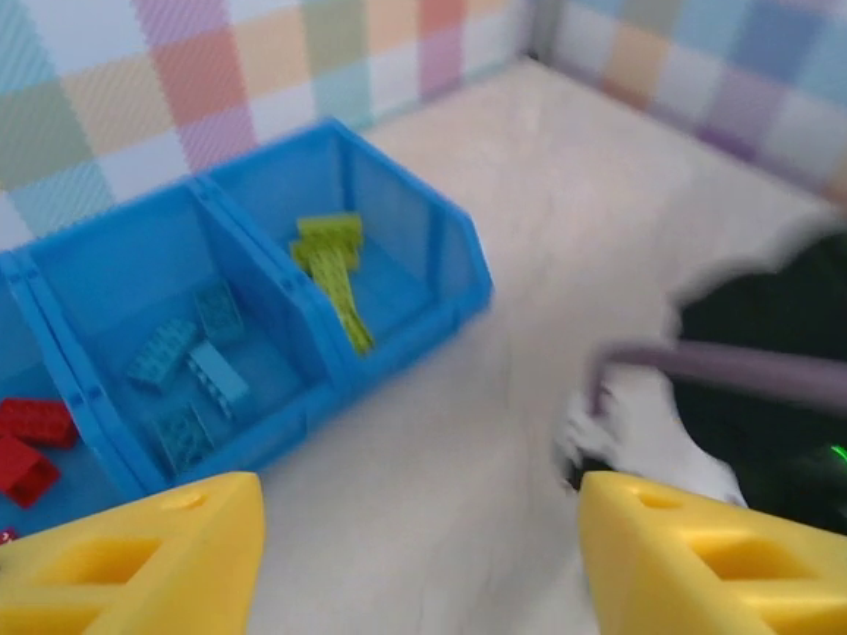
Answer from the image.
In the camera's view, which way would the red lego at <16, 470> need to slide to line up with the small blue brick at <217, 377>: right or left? right
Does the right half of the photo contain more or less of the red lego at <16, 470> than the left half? less
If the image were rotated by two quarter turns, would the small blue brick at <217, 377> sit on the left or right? right
